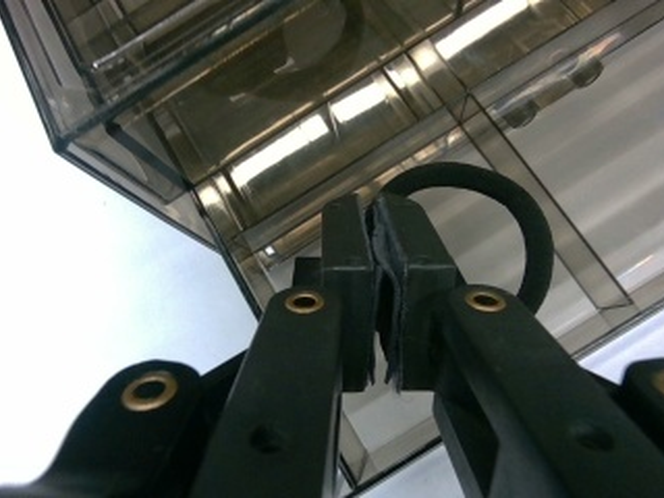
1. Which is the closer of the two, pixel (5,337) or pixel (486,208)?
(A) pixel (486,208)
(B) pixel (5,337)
(A)
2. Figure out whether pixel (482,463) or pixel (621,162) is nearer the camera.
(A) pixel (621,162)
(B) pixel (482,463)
(B)
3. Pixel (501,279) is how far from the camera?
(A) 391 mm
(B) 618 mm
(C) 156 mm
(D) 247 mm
(C)
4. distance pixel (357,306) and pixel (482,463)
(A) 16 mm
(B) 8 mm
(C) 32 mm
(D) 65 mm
(C)
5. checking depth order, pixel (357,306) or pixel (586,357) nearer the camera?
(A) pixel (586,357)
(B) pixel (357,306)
(B)
